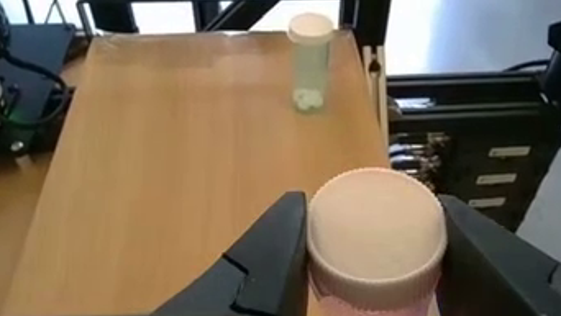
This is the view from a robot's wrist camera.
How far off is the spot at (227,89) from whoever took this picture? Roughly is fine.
14 inches
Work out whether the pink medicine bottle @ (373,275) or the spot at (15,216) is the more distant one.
the spot at (15,216)
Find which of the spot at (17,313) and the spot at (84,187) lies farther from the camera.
the spot at (84,187)
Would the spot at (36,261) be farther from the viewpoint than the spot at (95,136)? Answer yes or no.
no
